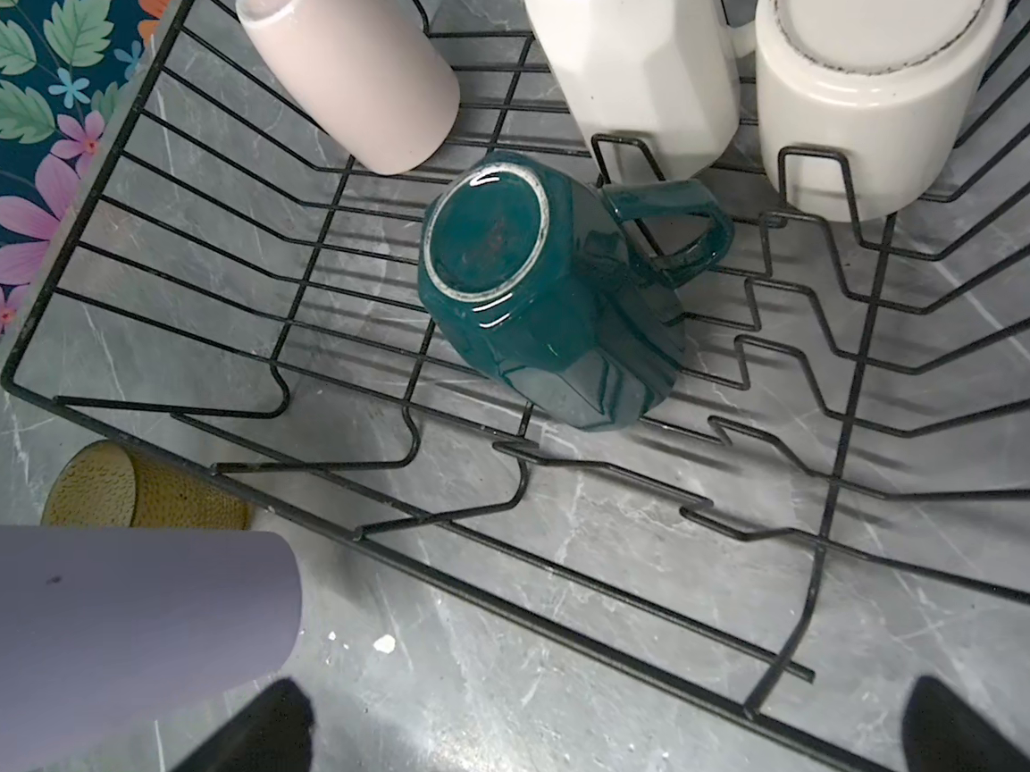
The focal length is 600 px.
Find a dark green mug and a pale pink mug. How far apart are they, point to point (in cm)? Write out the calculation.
Dark green mug: at (545, 296), depth ≈ 19.2 cm
Pale pink mug: at (348, 54), depth ≈ 31.1 cm
Offset across the image ≈ 17.1 cm
Depth offset = 31.1 - 19.2 = 11.9 cm
Total distance = √(offset across the image² + depth offset²) = √(17.1² + 11.9²) = 20.8 cm
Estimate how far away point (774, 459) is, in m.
0.281
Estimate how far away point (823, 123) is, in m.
0.216
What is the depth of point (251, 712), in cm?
9.2
